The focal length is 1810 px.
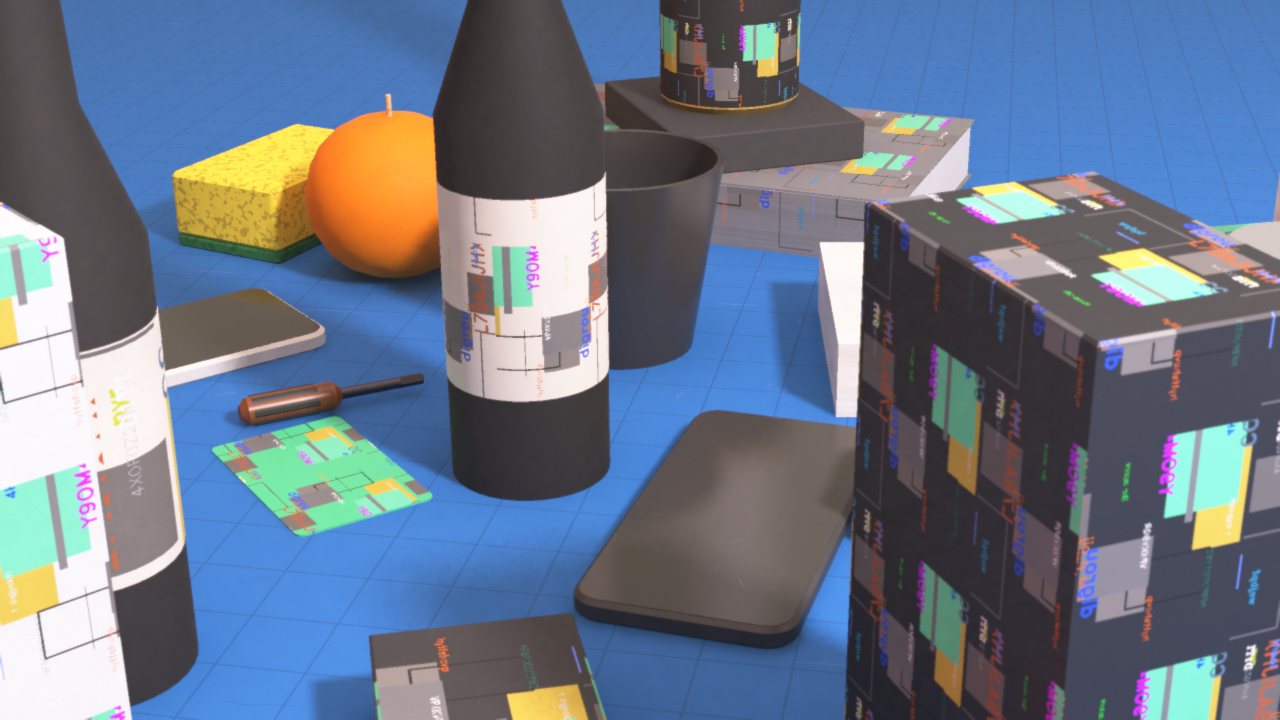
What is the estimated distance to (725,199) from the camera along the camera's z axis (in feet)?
2.978

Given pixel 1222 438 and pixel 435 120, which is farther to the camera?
pixel 435 120

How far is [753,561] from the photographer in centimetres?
60.4

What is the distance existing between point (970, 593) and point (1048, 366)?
70mm

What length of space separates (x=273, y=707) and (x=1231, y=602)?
0.936 feet

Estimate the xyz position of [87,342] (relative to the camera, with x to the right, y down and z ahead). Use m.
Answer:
(-0.152, -0.005, 0.498)

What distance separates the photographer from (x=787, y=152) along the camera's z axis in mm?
926

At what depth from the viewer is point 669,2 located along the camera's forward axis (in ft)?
3.070

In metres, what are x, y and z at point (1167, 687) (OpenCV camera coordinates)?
(0.115, 0.071, 0.395)

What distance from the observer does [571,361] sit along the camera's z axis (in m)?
0.647

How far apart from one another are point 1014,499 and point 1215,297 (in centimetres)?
6.0

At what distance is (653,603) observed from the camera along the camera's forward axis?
579 millimetres

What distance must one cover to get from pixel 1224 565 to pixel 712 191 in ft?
1.299

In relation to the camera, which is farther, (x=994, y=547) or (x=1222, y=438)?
(x=994, y=547)

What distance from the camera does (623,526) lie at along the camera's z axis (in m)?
0.627

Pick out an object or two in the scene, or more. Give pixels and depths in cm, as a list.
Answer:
- phone [729, 532]: 62.2 cm
- card [320, 476]: 68.1 cm

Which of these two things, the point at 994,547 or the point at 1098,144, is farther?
the point at 1098,144

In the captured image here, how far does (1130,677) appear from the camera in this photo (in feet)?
1.279
